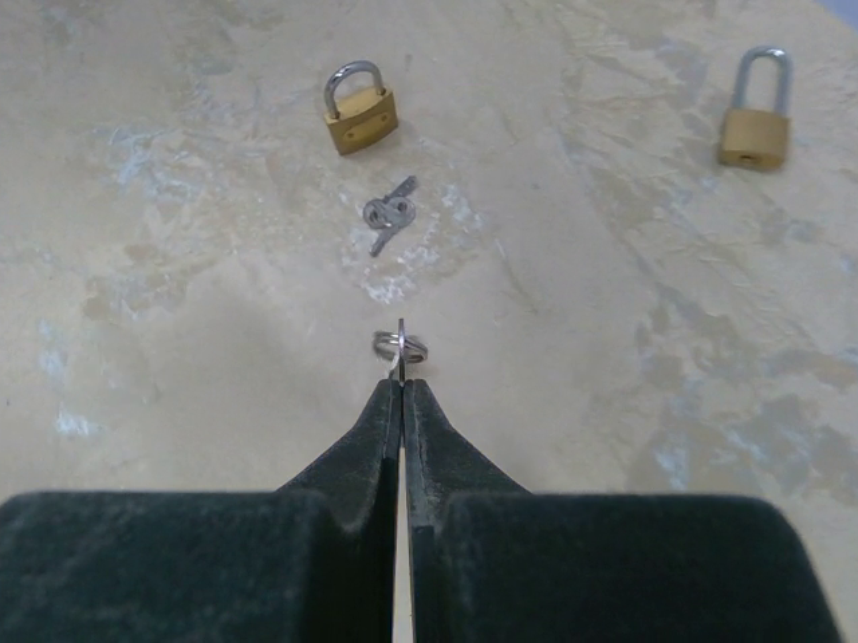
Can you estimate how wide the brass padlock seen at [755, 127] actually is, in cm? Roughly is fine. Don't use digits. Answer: Three centimetres.
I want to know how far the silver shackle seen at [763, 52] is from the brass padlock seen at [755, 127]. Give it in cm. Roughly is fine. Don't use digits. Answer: Six centimetres.
